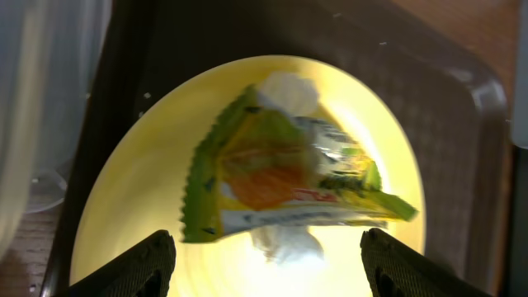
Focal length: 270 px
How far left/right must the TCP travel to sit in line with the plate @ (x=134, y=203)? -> 5.3 centimetres left
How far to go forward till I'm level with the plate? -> Approx. 1.8 centimetres
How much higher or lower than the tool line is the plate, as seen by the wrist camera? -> 0.4 centimetres up
